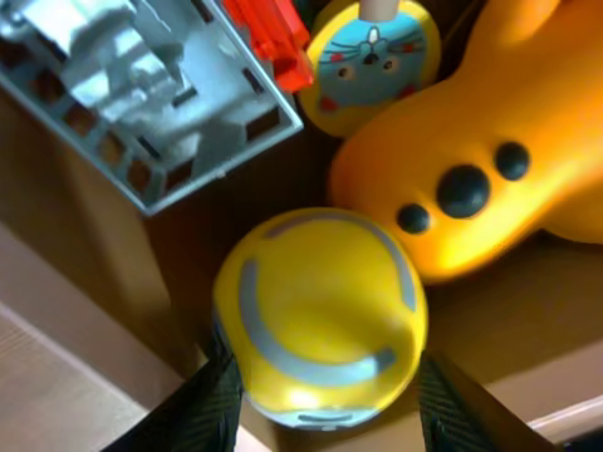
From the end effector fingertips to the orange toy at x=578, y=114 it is 3.5 in.
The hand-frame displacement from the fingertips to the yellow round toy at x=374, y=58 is 0.5 in to the right, 2.5 in up and 2.3 in forward.
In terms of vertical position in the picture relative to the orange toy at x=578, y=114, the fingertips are further down.
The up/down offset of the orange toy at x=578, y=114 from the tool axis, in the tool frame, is 2.1 in up.
